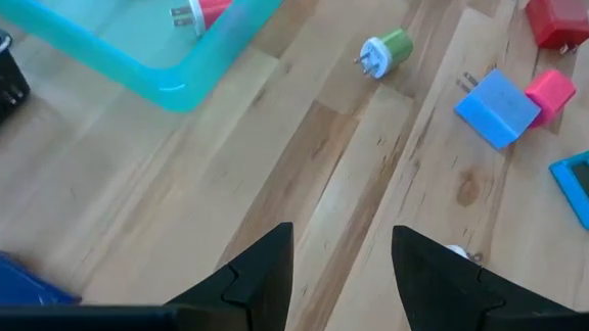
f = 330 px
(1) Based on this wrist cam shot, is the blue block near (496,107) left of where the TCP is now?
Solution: No
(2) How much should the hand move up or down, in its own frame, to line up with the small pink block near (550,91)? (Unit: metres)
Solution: The gripper's vertical error to the small pink block near (550,91), expressed in its own frame, is 0.04 m up.
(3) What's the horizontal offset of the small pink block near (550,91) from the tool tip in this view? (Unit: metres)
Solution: For the small pink block near (550,91): 0.20 m to the right.
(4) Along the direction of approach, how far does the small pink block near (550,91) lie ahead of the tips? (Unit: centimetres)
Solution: 20 cm from the fingertips.
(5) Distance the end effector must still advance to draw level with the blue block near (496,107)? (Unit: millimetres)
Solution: 191 mm in the pointing direction.
